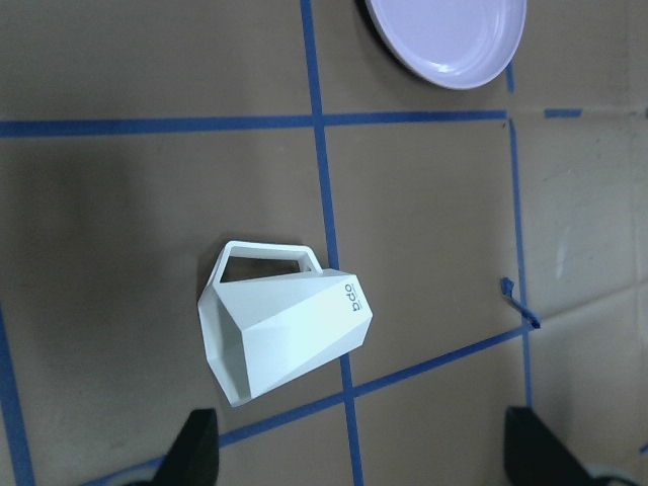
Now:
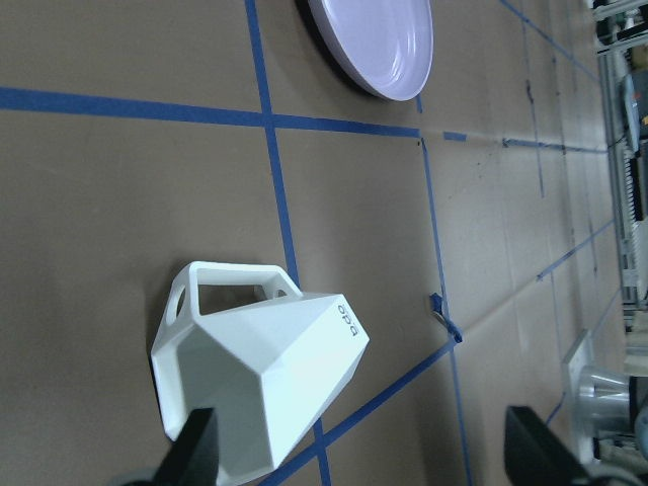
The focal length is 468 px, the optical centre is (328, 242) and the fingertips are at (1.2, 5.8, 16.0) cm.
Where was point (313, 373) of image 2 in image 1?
[299, 336]
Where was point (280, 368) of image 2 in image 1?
[264, 328]
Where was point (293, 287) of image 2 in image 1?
[316, 265]
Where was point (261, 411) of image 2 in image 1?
[244, 358]
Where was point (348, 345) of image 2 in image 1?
[346, 318]
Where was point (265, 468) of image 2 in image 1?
[249, 397]
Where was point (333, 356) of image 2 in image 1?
[325, 325]
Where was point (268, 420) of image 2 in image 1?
[247, 365]
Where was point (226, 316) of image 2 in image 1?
[237, 285]
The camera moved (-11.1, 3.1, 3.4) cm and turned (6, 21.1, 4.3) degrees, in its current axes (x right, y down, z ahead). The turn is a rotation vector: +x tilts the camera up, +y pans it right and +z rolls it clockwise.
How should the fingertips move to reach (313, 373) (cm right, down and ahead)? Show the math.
Match in image 1: (299, 336)
Lens distortion: small
Corrected for the turn = (299, 336) rotated by (-6, -21.1, -4.3) degrees = (120, 410)
Disparity in x = 120 - 313 = -193 px
Pixels from centre = 120 - 328 = -208 px
Depth = (focal length * move right - pixels from centre * move ahead) / disparity = (468 * (-11.1) - (-208) * 3.4) / (-193) = (-5194.8 - (-707.2)) / (-193) = -4487.6 / (-193) = 23.3 cm
Right of the camera = (x - centre x) * depth / focal length = (313 - 328) * 23.3 / 468 = -0.7 cm
Down from the camera = (y - centre y) * depth / focal length = (373 - 242) * 23.3 / 468 = 6.5 cm
Offset = (right, down, depth) - fingertips = (-0.7, 6.5, 23.3) - (1.2, 5.8, 16.0) = (-1.9, 0.7, 7.3) cm
Between the fingers? no
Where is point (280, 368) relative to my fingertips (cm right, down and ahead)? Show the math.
Match in image 1: (264, 328)
Lens distortion: small
Corrected for the turn = (264, 328) rotated by (-6, -21.1, -4.3) degrees = (75, 408)
Disparity in x = 75 - 280 = -205 px
Pixels from centre = 75 - 328 = -253 px
Depth = (focal length * move right - pixels from centre * move ahead) / disparity = (468 * (-11.1) - (-253) * 3.4) / (-205) = (-5194.8 - (-860.2)) / (-205) = -4334.6 / (-205) = 21.1 cm
Right of the camera = (x - centre x) * depth / focal length = (280 - 328) * 21.1 / 468 = -2.2 cm
Down from the camera = (y - centre y) * depth / focal length = (368 - 242) * 21.1 / 468 = 5.7 cm
Offset = (right, down, depth) - fingertips = (-2.2, 5.7, 21.1) - (1.2, 5.8, 16.0) = (-3.4, -0.1, 5.1) cm
Between the fingers? no
